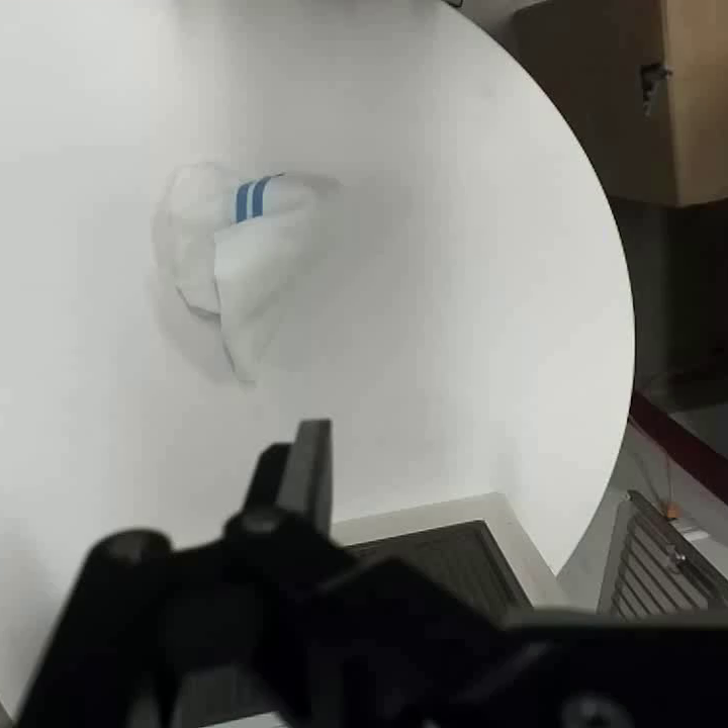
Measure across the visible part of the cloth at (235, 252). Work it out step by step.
Physical span ≈ 14.5 cm
Edges: (159, 211), (291, 282)
Span in pixels = √((291 - 159)² + (282 - 211)²) = 150 px
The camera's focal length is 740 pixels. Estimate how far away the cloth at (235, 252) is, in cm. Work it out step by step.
Depth = focal length × physical span / span in pixels = 740 × 14.5 / 150 = 71.5 cm
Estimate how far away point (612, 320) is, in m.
0.819
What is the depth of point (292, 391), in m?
0.791
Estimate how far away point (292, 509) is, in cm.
12.3
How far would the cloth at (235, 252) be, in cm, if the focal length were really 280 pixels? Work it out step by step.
Depth = focal length × physical span / span in pixels = 280 × 14.5 / 150 = 27.1 cm
